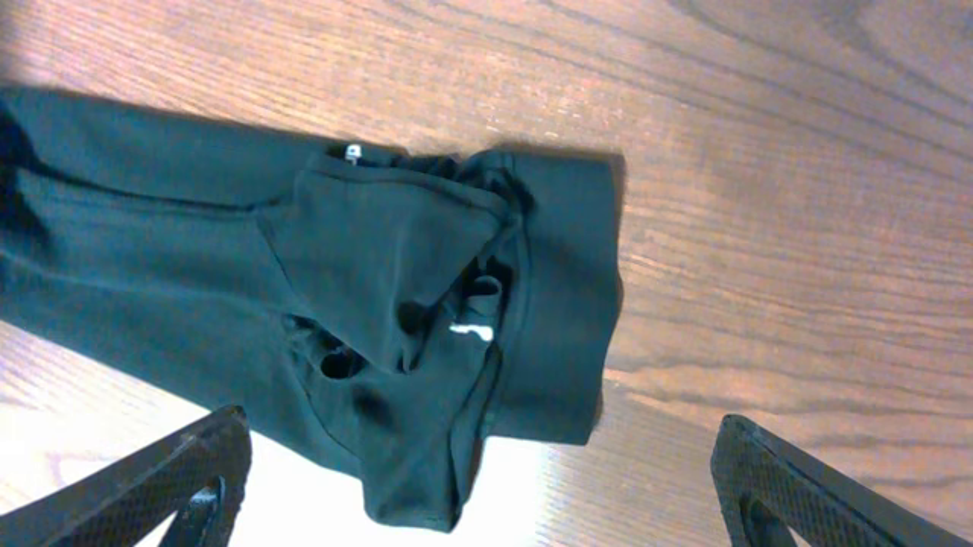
- A puck slides from the dark cloth seen at (289, 278) horizontally toward the right border of the image. Will it go over the image's central vertical line?
(1) yes
(2) no
- 1
- From the wrist camera's view, if the gripper slides right, is it moving away from or toward the ribbed hem?
(1) away from
(2) toward
- 2
